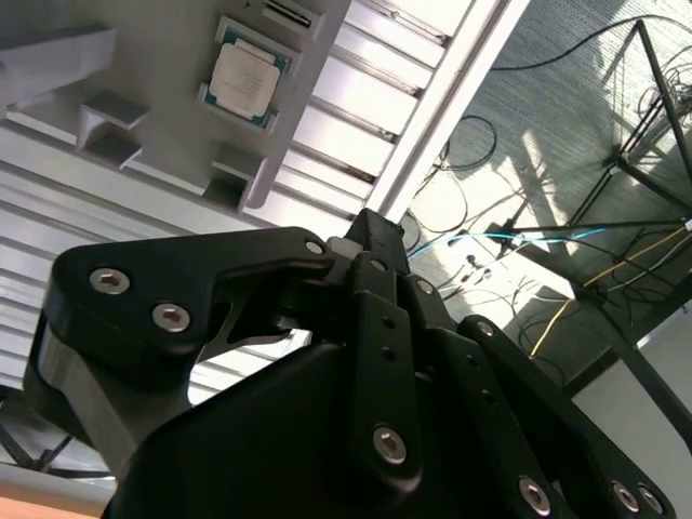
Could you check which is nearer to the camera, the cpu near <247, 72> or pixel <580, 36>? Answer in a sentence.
Checking the cpu near <247, 72> against pixel <580, 36>, the one with less depth is the cpu near <247, 72>.

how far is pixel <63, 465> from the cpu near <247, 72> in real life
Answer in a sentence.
The direct distance between the cpu near <247, 72> and pixel <63, 465> works out to 2.31 m.

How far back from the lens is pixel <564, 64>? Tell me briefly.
The depth of pixel <564, 64> is 1.09 m.

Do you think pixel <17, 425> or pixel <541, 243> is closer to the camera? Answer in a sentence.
Of the two, pixel <17, 425> and pixel <541, 243>, the one nearest the camera is pixel <541, 243>.

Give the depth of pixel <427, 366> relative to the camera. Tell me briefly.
The distance between the lens and pixel <427, 366> is 0.10 m.

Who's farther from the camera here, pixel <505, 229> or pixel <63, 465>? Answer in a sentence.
Out of pixel <505, 229> and pixel <63, 465>, the one further from the camera is pixel <63, 465>.

